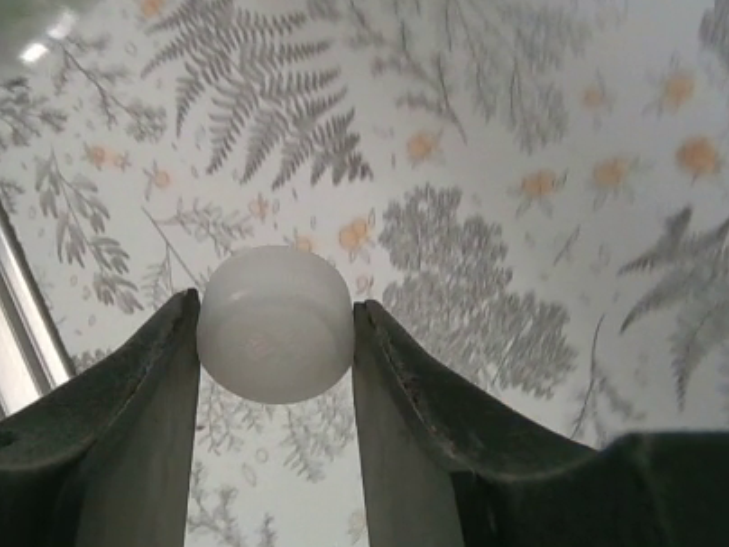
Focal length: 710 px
Q1. Give the depth of point <26, 248> relative to the camera.
(A) 24.7 inches
(B) 5.5 inches
(C) 9.0 inches
(D) 14.9 inches
A1. D

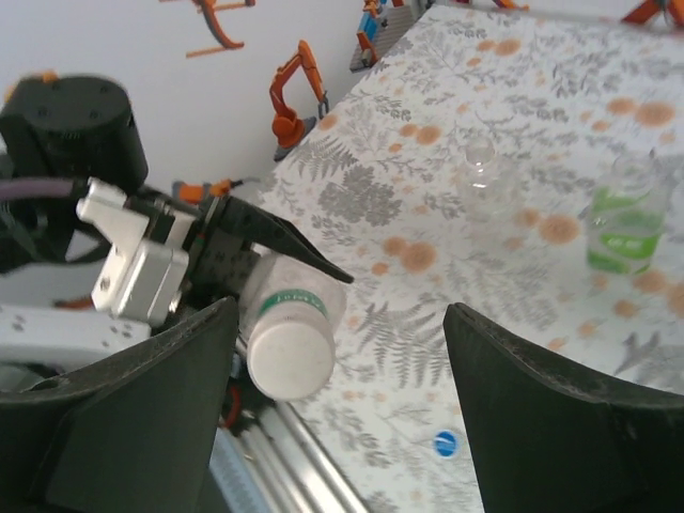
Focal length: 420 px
Q2. Give the depth of point <602, 393> relative to the camera.
(A) 0.6 inches
(B) 2.7 inches
(C) 5.5 inches
(D) 1.3 inches
A2. B

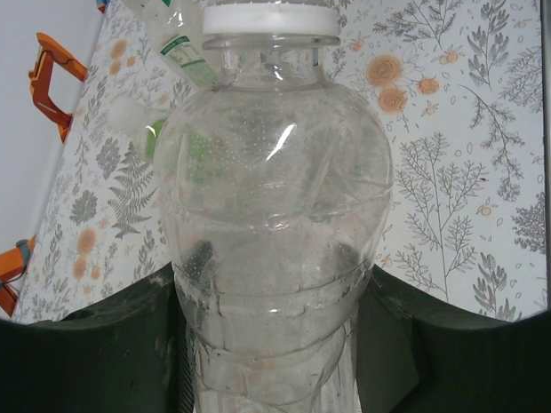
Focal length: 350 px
Q3. Give the depth of point <267, 148> relative to the camera.
(A) 11.3 inches
(B) 1.3 inches
(C) 5.5 inches
(D) 2.7 inches
A3. D

